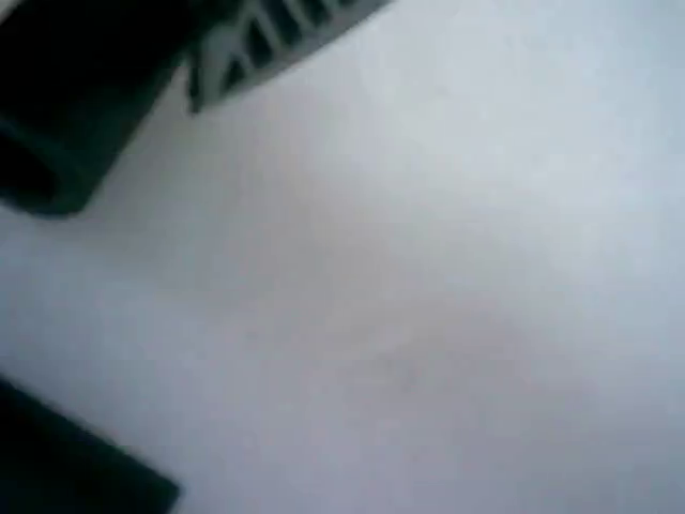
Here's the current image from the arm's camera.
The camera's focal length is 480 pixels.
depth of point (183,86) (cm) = 13.8
